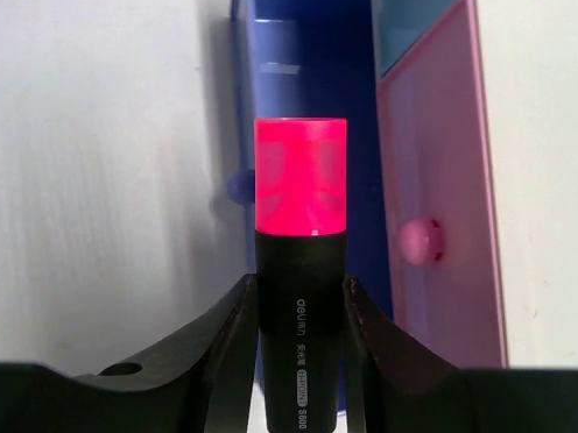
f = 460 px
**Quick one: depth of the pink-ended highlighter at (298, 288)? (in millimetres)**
130

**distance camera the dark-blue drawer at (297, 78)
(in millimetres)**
287

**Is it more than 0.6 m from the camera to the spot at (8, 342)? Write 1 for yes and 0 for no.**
0

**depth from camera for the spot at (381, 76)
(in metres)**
0.209

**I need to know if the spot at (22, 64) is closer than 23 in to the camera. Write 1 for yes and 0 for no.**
1

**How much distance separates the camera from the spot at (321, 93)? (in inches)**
11.4

